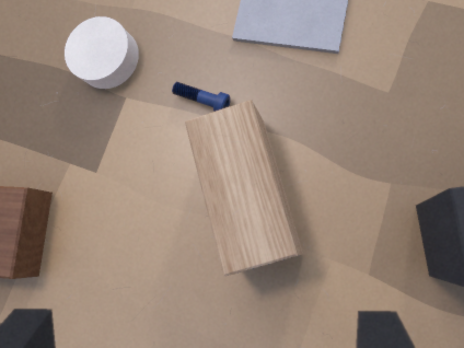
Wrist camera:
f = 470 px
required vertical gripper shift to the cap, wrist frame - 6.8 cm up.
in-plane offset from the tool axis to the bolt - 1.7 cm left, 4.4 cm up.
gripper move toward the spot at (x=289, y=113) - 3.3 cm right, 3.4 cm up, 16.1 cm forward.
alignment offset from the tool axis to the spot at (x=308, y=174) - 4.3 cm right, 0.3 cm up.
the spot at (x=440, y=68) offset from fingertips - 11.6 cm right, 6.0 cm up, 15.7 cm forward.
